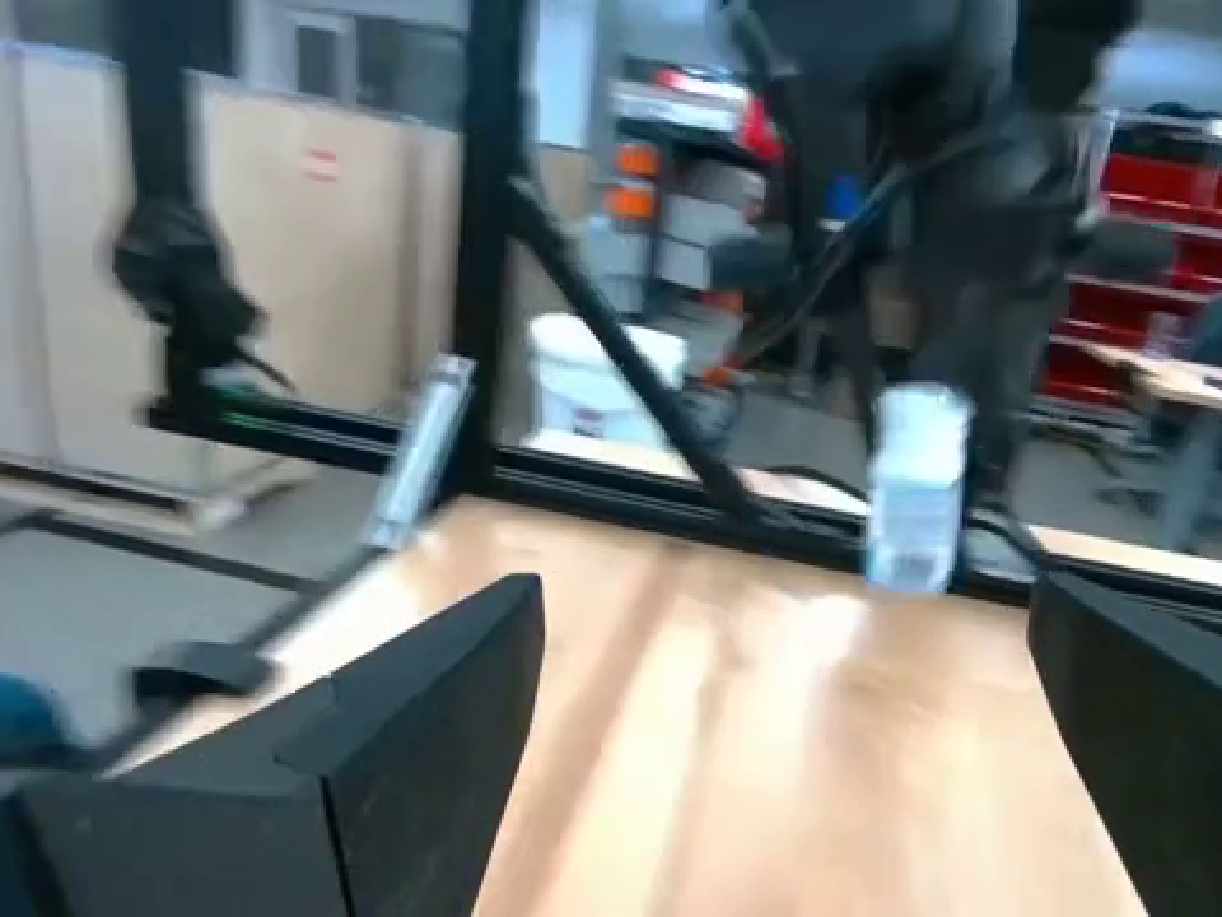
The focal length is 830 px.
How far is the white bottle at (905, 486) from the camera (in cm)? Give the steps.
Real size ~ 4.0 cm
Edges: (868, 483), (962, 491)
Size in the image = sqrt((962 - 868)**2 + (491 - 483)**2) = 94 px
Distance from the camera = focal length * real size / size in the image = 830 * 4.0 / 94 = 35.3 cm
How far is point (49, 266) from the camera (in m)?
1.89
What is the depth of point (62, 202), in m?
1.83
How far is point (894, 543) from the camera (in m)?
0.36
